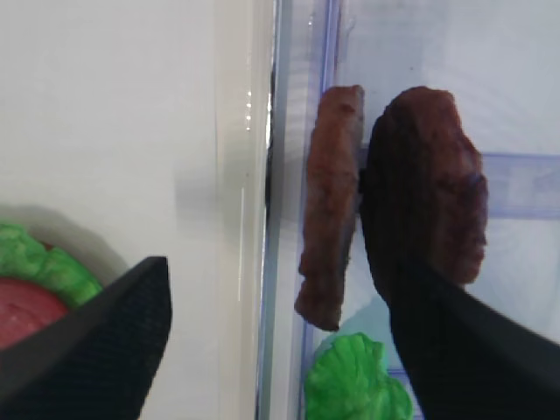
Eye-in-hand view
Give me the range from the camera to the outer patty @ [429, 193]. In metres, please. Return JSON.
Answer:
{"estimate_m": 0.129}
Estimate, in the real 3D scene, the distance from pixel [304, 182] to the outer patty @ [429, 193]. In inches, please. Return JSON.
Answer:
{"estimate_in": 3.7}
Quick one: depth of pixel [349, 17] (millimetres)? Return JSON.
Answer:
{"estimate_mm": 199}
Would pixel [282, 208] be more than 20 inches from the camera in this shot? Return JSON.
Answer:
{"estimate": false}
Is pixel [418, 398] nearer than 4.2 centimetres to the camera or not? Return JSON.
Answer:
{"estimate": false}
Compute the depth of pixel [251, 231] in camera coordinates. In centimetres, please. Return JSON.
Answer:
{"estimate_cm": 21.9}
